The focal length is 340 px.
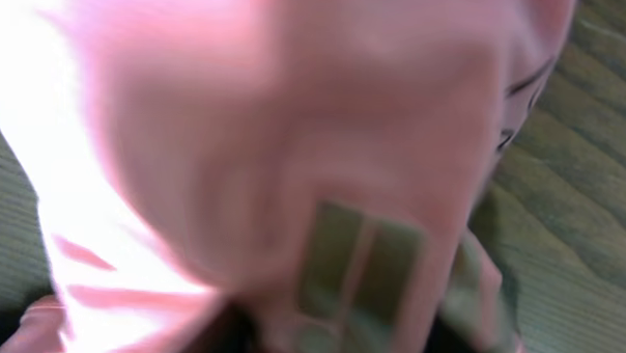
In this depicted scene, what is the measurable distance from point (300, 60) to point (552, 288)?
0.132m

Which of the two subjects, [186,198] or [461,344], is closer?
[461,344]

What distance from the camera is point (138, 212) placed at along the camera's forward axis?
0.337 feet

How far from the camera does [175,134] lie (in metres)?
0.098

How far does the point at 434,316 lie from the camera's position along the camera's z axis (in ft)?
0.232

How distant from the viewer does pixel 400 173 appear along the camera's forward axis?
0.343 feet

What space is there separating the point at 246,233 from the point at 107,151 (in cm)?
4.6

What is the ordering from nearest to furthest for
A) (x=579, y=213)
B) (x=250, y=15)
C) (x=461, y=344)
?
(x=461, y=344) → (x=250, y=15) → (x=579, y=213)

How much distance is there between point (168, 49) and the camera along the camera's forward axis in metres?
0.091

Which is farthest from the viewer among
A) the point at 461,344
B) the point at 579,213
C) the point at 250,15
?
the point at 579,213

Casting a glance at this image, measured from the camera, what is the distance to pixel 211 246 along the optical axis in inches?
4.18

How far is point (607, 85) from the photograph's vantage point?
0.337ft

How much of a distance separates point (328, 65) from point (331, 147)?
2.3cm

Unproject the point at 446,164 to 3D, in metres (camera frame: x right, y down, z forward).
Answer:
(0.041, -0.004, 0.104)

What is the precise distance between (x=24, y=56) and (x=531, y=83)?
141mm

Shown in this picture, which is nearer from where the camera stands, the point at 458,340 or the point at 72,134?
the point at 458,340

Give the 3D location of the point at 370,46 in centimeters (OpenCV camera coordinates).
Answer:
(1.6, -3.6, 9.2)

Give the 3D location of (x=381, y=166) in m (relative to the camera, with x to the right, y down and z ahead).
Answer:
(0.021, -0.003, 0.103)

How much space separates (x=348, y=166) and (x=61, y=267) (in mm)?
101

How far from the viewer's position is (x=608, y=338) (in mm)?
144

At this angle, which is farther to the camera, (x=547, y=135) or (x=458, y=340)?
(x=547, y=135)

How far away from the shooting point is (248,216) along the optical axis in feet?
0.342
